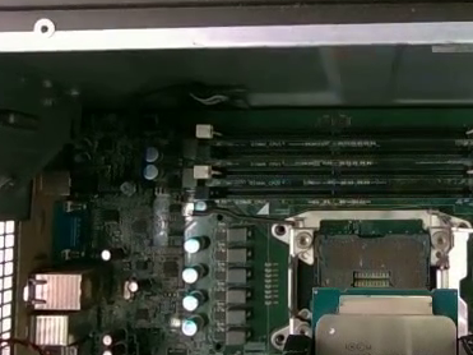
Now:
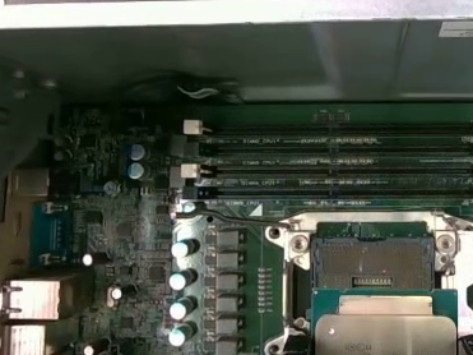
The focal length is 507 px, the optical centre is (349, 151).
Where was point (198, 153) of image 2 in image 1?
[209, 156]
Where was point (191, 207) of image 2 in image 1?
[203, 206]
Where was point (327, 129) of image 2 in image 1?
[329, 133]
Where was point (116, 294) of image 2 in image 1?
[133, 287]
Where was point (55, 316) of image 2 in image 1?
[77, 306]
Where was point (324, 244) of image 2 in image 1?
[327, 240]
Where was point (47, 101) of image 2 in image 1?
[71, 108]
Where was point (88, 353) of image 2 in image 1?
[107, 342]
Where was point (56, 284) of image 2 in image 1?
[78, 277]
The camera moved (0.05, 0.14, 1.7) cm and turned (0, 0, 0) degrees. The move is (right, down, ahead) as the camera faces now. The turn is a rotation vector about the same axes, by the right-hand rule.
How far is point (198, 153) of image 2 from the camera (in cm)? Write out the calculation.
In image 1: (209, 156)
Lens distortion: small
Corrected for the turn = (209, 156) rotated by (0, 0, 0) degrees = (209, 156)
Parallax in x = 209 - 198 = 11 px
Pixels from centre = 209 - 349 = -140 px
Depth = (focal length * move right - pixels from centre * move ahead) / parallax = (507 * 0.05 - (-140) * 1.7) / 11 = (25.35 - (-238)) / 11 = 263.35 / 11 = 23.9 cm
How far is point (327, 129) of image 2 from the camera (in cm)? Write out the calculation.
In image 1: (329, 133)
Lens distortion: small
Corrected for the turn = (329, 133) rotated by (0, 0, 0) degrees = (329, 133)
Parallax in y = 133 - 129 = 4 px, too small to triangulate
Depth ~ 24.9 cm
